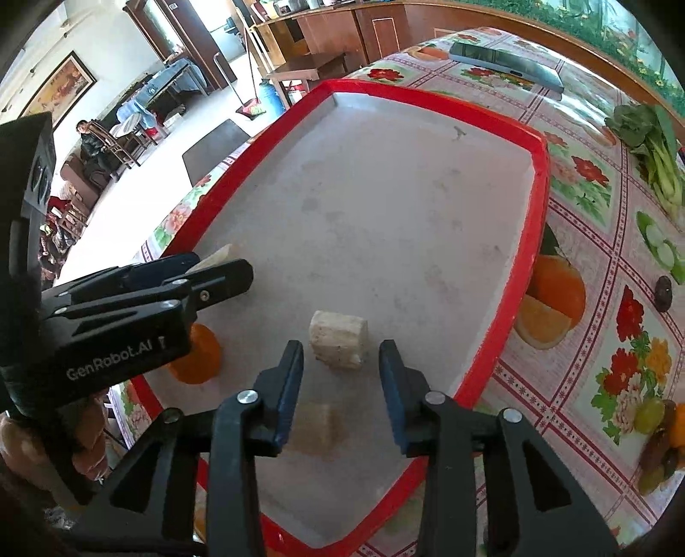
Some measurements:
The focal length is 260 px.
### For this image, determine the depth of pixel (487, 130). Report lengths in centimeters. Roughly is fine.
~15 cm

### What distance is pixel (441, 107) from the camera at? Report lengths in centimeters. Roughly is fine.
~16 cm

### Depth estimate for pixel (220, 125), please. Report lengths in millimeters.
~877 mm

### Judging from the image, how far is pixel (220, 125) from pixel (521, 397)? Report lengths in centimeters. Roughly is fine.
~121 cm

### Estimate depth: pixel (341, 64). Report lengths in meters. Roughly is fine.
~0.99 m

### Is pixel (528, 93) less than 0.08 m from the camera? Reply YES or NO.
NO

